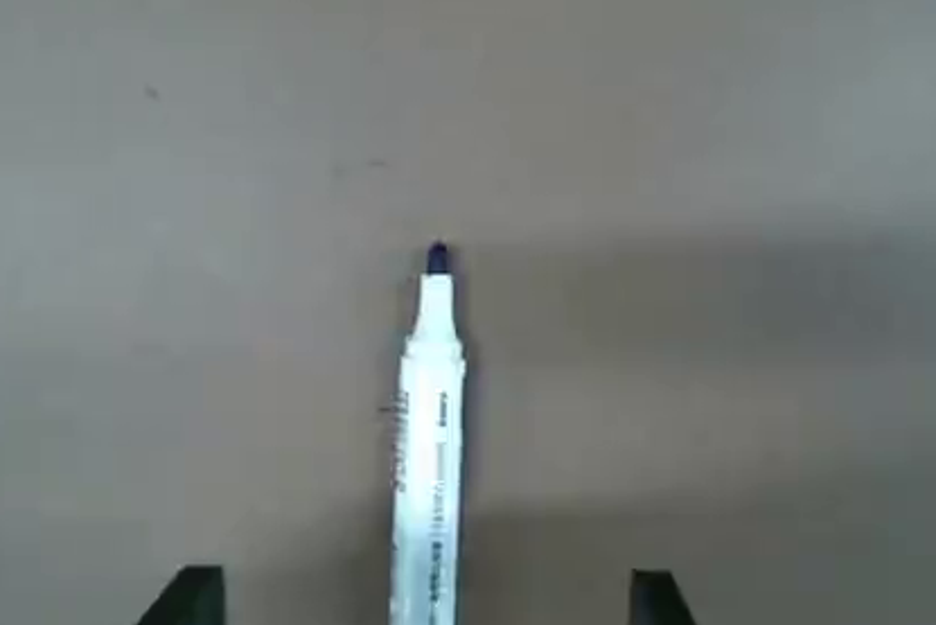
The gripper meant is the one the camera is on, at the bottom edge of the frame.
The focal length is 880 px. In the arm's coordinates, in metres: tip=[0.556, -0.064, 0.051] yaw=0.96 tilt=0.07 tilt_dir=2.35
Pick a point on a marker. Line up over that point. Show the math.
Marker: pixel (431, 375)
Spot straight below the gripper: (442, 527)
Gap right in the picture ~ -0.002 m
Gap up in the picture ~ 0.035 m
Picture right, in the arm's axes = (cos(yaw), sin(yaw)) = (cos(0.96), sin(0.96)) = (0.574, 0.819)
Picture up, in the arm's axes = (-sin(yaw), cos(yaw)) = (-0.819, 0.574)
Move = gap right * picture right + gap up * picture up = -0.002 * (0.574, 0.819) + 0.035 * (-0.819, 0.574) = (-0.030, 0.018) m
New position = tip + move = (0.556, -0.064) + (-0.030, 0.018) = (0.526, -0.046) m
Distance to move = sqrt((-0.030)**2 + 0.018**2) = 0.035 m
Lined up already (within 0.02 m)? 0.035 >= 0.02, so no
